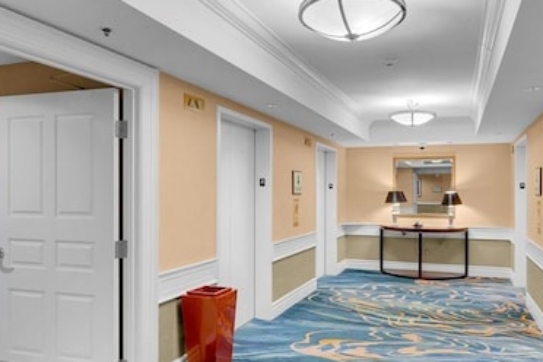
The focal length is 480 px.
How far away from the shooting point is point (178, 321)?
361 cm

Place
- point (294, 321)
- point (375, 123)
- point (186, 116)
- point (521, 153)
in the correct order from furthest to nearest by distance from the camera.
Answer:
point (375, 123), point (521, 153), point (294, 321), point (186, 116)

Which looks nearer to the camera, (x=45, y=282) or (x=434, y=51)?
(x=45, y=282)

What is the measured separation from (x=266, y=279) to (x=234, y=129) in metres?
1.70

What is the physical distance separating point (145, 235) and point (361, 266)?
19.9ft

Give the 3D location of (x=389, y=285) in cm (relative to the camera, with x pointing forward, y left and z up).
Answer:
(711, -181, -161)

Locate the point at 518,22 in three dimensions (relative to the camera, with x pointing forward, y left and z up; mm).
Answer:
(2360, -1252, 797)

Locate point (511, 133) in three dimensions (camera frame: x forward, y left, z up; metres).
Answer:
(6.56, -3.42, 0.67)

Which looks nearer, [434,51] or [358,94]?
[434,51]

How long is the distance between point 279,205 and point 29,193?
9.09ft

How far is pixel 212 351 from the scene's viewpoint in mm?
3476

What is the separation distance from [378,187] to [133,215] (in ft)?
20.1

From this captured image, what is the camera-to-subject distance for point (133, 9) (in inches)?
96.1

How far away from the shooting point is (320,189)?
8011 millimetres

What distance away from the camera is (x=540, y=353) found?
3949 millimetres

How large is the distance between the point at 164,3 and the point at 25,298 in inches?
88.8

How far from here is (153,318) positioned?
3.31 meters

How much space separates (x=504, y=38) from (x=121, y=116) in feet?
8.13

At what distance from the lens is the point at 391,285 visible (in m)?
7.11

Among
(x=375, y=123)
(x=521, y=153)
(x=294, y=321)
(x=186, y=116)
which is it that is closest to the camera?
(x=186, y=116)

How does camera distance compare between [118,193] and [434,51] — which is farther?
[434,51]

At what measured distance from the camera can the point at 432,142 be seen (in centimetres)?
807

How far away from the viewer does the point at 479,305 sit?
5.71 metres
